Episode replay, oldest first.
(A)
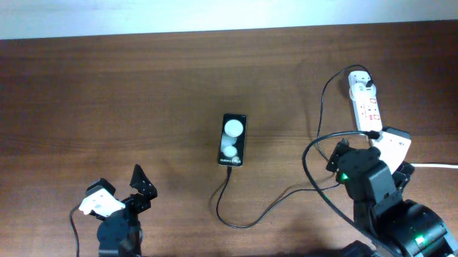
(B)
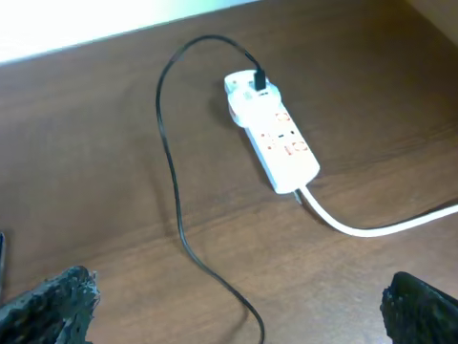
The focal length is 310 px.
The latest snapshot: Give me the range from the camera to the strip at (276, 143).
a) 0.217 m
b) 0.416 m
b
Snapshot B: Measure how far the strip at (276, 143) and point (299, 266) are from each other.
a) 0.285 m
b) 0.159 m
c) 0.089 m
b
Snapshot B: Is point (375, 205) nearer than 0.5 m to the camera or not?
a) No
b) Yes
b
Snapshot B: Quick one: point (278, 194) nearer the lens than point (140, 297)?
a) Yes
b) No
b
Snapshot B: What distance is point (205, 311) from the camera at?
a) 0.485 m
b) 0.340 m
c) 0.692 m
b
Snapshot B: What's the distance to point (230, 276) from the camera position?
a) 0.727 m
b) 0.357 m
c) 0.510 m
b
